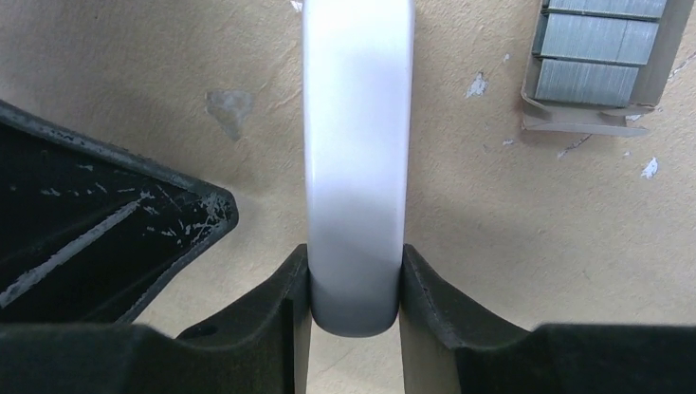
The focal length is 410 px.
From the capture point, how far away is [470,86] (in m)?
0.138

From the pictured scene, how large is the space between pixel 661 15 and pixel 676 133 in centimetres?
4.3

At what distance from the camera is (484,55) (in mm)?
135

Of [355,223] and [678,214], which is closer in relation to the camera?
[355,223]

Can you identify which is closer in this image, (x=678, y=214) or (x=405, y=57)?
(x=405, y=57)

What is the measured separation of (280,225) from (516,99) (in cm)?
9.6

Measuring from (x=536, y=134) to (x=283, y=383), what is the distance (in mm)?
115

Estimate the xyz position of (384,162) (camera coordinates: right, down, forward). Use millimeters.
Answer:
(10, -9, 108)

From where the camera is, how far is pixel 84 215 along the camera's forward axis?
0.309 feet

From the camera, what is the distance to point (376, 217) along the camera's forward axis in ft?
0.371

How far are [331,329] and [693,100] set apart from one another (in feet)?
0.469

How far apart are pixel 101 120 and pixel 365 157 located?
0.334ft

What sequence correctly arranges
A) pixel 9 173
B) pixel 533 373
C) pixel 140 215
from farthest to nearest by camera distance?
pixel 140 215 > pixel 9 173 > pixel 533 373

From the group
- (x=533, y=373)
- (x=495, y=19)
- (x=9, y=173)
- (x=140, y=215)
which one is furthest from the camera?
(x=495, y=19)

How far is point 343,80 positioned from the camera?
103 millimetres

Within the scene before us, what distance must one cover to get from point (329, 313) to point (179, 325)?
0.298 feet

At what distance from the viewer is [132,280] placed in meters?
0.106

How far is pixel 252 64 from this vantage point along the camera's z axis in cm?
14.0

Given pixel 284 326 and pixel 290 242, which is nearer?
pixel 284 326

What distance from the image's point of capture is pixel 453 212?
15.4 centimetres

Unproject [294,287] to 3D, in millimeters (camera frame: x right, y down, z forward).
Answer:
(-13, 23, 103)

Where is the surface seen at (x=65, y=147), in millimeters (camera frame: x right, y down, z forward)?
(-59, -10, 87)

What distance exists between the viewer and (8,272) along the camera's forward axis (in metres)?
0.081
